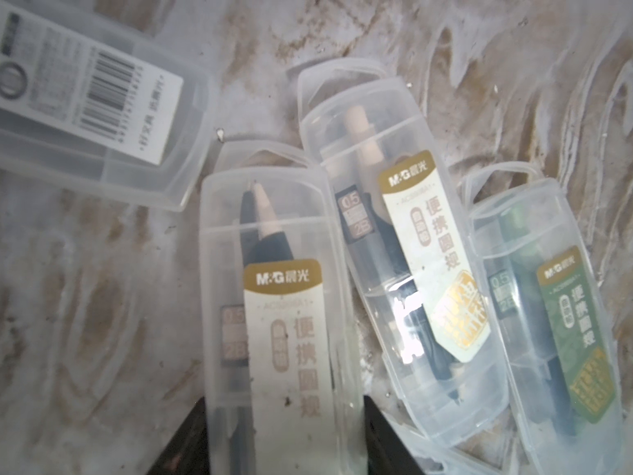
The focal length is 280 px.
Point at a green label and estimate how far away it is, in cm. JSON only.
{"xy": [562, 280], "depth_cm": 10.8}
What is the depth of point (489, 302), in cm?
10.9
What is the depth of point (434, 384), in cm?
11.5
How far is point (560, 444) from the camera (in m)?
0.125
